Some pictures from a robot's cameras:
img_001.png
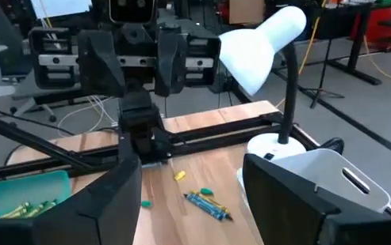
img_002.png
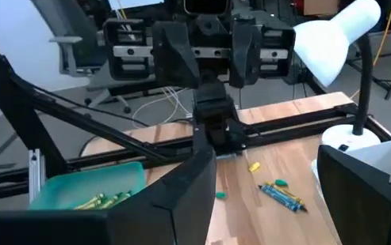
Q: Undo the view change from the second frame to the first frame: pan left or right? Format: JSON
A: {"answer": "left"}
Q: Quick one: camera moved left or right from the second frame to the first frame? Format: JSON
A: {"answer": "right"}
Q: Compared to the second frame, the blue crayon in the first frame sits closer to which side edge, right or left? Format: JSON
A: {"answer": "left"}
